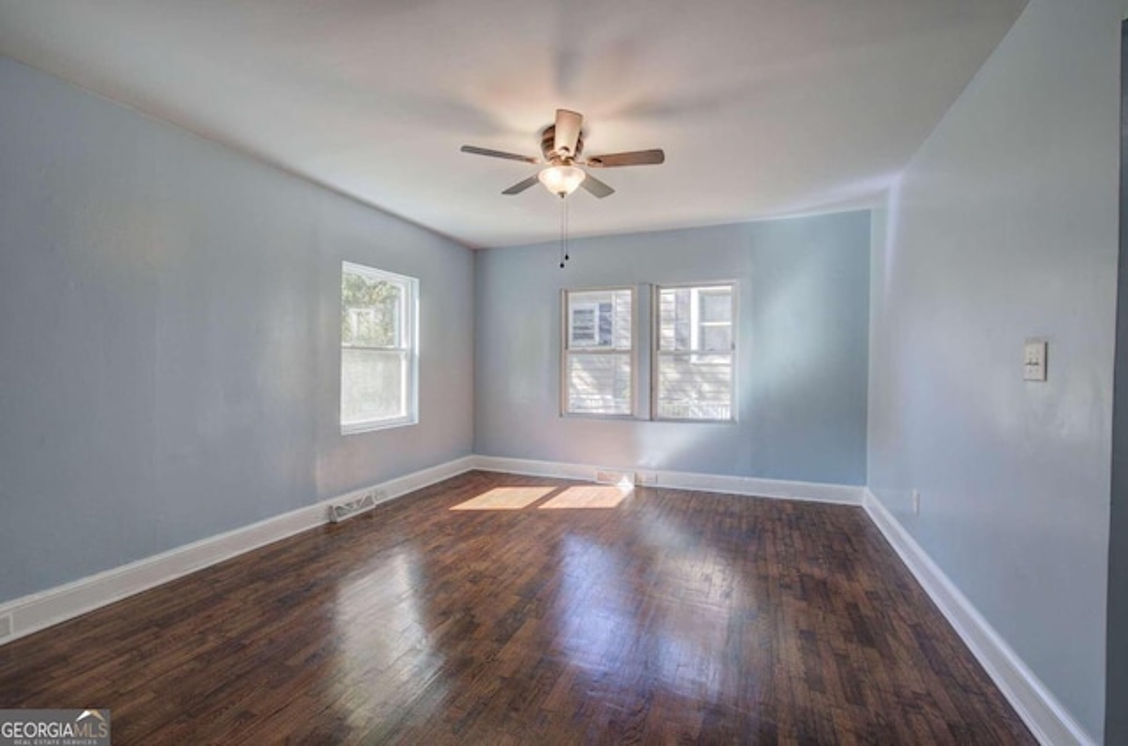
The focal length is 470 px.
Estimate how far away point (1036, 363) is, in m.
1.665
